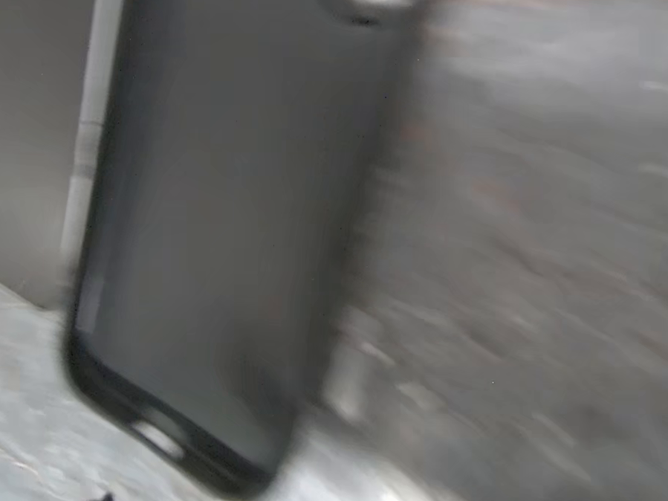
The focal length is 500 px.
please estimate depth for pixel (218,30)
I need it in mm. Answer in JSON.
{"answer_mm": 118}

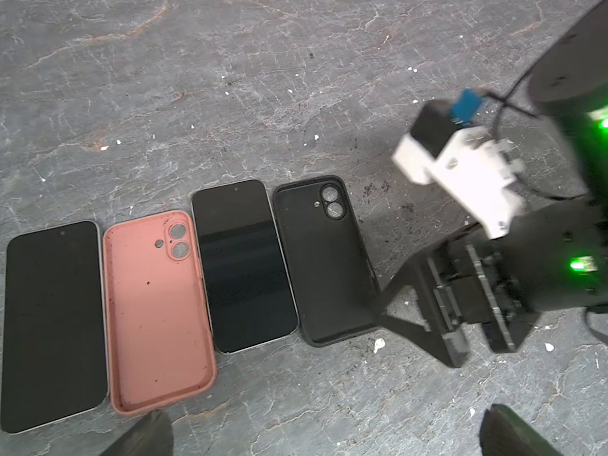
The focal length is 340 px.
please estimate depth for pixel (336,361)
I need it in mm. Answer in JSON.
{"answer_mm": 283}

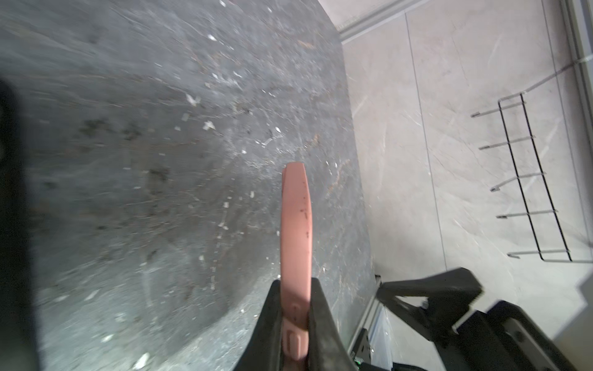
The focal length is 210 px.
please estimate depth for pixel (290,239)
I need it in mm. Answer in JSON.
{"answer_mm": 69}

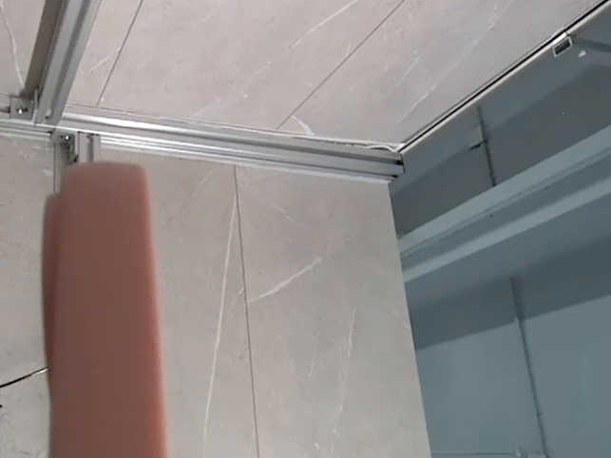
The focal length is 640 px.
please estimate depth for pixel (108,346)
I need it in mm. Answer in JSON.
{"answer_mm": 61}

